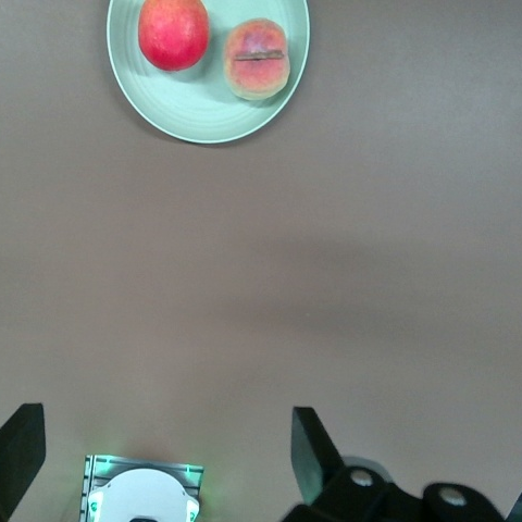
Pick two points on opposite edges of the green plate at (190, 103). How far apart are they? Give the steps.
True size ≈ 21.7 cm
Edge pixels: (114, 71), (302, 71)
Size in pixels = 302 - 114 = 188 px
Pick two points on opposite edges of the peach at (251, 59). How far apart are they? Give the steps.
True size ≈ 6.8 cm
Edge pixels: (224, 59), (288, 59)
Size in pixels = 288 - 224 = 64 px
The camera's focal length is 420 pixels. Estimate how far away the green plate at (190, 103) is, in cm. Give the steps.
Depth = focal length · true size / size in pixels = 420 · 21.7 / 188 = 48.5 cm
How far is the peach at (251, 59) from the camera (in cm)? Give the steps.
Depth = focal length · true size / size in pixels = 420 · 6.8 / 64 = 44.6 cm
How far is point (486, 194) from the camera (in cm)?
55.8
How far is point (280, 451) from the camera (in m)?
0.69
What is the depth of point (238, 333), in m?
0.61
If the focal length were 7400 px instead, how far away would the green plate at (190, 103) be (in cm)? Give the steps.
Depth = focal length · true size / size in pixels = 7400 · 21.7 / 188 = 854.1 cm
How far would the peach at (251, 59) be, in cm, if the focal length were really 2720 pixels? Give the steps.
Depth = focal length · true size / size in pixels = 2720 · 6.8 / 64 = 289.0 cm
